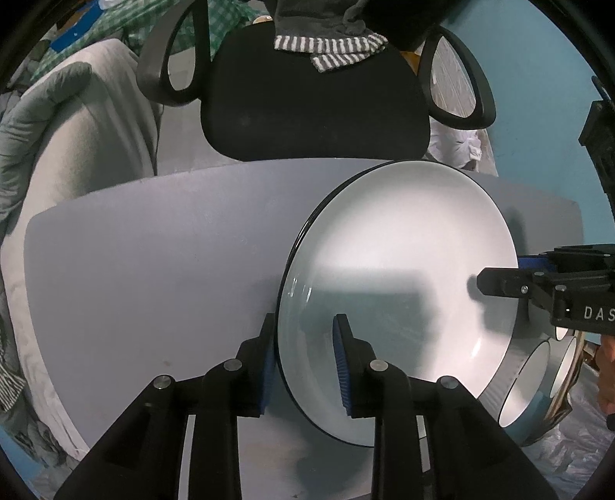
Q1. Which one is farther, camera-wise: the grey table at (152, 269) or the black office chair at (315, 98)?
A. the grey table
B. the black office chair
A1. B

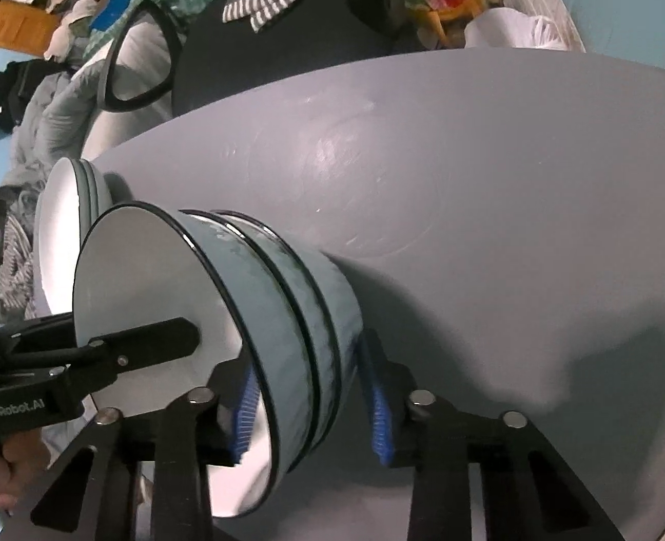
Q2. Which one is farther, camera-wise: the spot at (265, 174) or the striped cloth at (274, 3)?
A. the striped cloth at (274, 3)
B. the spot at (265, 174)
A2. A

